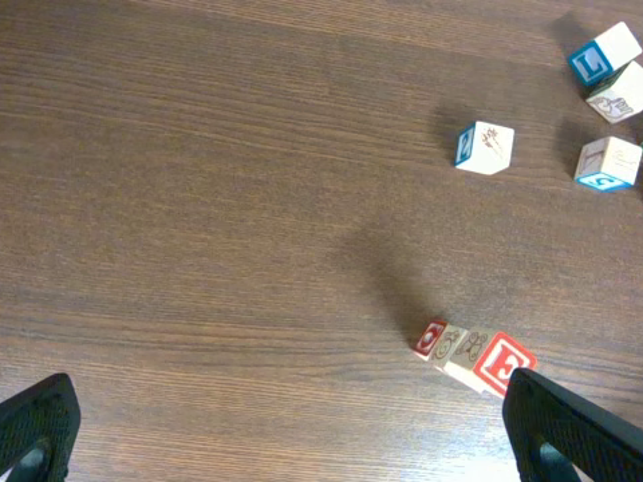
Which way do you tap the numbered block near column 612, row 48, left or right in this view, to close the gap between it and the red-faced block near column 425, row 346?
left
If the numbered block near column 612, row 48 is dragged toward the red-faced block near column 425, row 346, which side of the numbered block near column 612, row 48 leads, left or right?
left
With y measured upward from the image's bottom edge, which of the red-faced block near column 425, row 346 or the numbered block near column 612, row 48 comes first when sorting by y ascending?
the red-faced block
